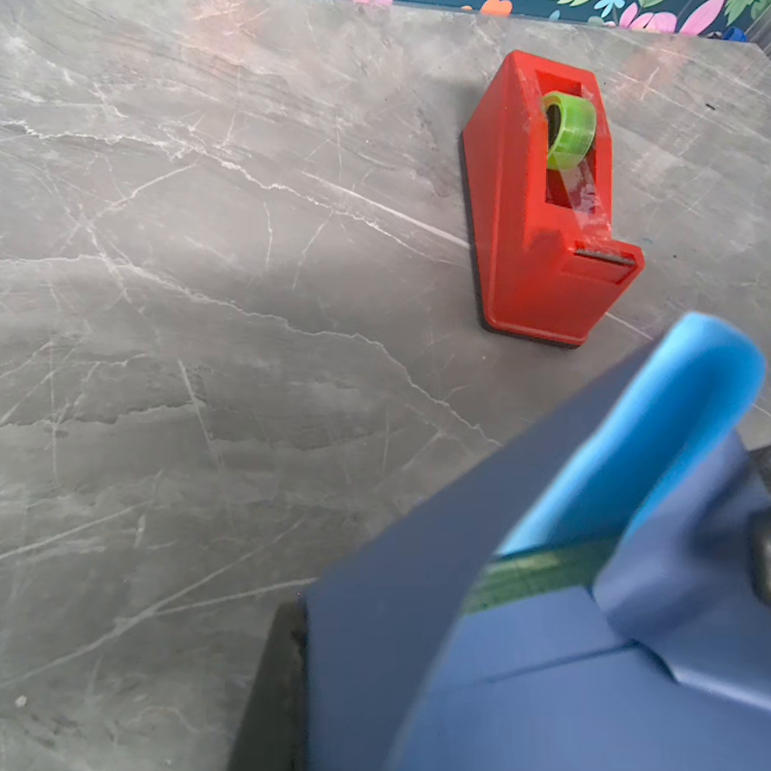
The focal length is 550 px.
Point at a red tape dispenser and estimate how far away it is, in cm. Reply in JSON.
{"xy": [554, 268], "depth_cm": 26.8}
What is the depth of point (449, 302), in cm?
31.4
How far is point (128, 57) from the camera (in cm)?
35.1
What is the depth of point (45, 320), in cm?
25.3
